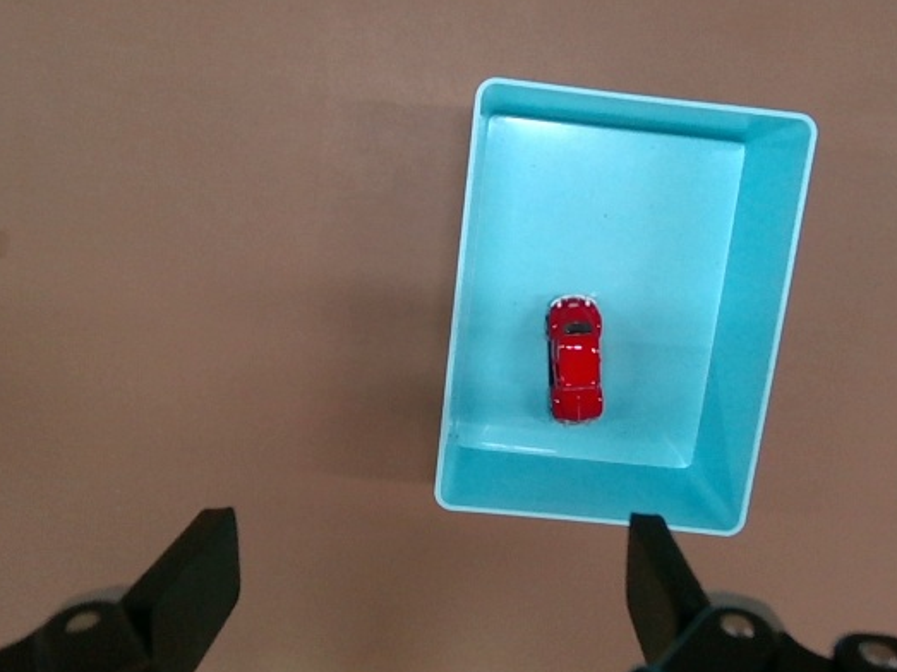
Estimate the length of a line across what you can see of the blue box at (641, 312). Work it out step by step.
Actual span ≈ 25.7 cm
Edge pixels: (456, 291), (778, 329)
Span in pixels = sqrt((778 - 456)^2 + (329 - 291)^2) = 324 px
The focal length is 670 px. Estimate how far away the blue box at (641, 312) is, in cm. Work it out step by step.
Depth = focal length * actual span / span in pixels = 670 * 25.7 / 324 = 53.1 cm
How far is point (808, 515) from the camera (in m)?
0.61
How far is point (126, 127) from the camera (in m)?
0.55
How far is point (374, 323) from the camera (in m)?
0.58
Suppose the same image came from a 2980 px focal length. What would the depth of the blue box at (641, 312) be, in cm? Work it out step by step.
Depth = focal length * actual span / span in pixels = 2980 * 25.7 / 324 = 236.4 cm
